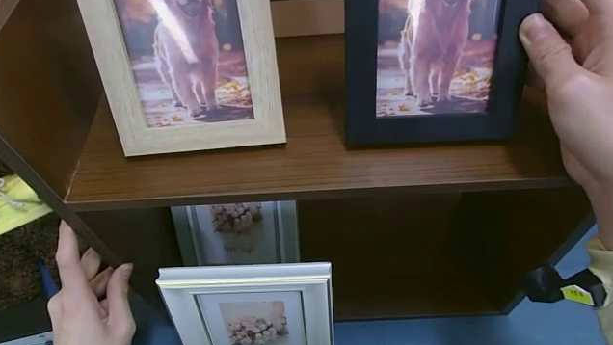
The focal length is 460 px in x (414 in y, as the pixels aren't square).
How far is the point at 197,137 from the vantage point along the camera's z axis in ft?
1.08

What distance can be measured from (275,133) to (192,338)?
25.0 cm

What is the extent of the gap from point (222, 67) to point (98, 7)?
83 millimetres

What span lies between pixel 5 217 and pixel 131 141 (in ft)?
1.24

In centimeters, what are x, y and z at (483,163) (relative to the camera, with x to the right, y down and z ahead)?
(12.5, -0.6, 32.5)

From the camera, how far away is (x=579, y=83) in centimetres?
26.0

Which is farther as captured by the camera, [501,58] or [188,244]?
[188,244]

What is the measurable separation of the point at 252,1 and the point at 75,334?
30.4 centimetres

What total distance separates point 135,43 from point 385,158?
18.9 cm

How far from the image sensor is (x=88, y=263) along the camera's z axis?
0.39 metres

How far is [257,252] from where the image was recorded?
21.76 inches

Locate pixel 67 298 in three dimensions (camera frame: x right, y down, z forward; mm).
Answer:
(-189, 110, 351)

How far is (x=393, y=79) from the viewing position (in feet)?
1.04

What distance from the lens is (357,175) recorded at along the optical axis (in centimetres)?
32.2

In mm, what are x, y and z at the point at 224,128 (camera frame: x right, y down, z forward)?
(-58, -34, 329)

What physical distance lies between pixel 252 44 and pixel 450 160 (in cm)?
16.2

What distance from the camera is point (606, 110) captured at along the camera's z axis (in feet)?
0.84

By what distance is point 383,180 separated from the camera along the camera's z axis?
1.039 ft

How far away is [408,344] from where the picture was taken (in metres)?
0.53
